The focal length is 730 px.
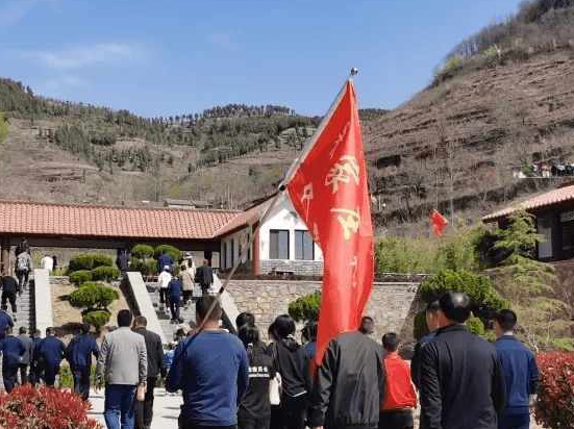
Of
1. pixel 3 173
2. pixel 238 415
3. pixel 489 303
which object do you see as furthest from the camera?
pixel 3 173

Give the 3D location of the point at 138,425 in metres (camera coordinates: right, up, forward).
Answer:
(-2.00, -2.83, 9.59)

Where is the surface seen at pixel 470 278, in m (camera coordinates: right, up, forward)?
(5.11, -1.81, 20.62)

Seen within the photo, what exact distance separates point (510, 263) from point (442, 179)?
45.0 metres

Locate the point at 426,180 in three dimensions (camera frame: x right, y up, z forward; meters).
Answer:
(12.71, 3.04, 67.72)

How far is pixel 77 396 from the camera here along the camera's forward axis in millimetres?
5531

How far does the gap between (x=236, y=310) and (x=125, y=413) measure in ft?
52.6

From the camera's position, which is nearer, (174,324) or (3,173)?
(174,324)

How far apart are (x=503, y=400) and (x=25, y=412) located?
3316 mm

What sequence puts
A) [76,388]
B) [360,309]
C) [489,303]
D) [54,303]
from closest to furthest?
[360,309], [76,388], [489,303], [54,303]

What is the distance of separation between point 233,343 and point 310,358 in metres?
1.51

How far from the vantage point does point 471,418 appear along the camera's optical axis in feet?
13.4

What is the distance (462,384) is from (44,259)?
25.6 metres

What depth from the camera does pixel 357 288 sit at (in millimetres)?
4978

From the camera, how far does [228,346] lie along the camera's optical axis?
5019 mm

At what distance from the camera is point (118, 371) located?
792cm

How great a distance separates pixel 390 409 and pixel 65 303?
19.1m

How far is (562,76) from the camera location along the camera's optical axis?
8150 cm

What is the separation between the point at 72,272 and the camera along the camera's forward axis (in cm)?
2606

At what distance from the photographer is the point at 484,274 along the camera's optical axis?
2422 centimetres

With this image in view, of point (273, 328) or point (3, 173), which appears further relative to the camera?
point (3, 173)

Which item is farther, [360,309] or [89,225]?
[89,225]

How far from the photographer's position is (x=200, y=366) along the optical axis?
192 inches
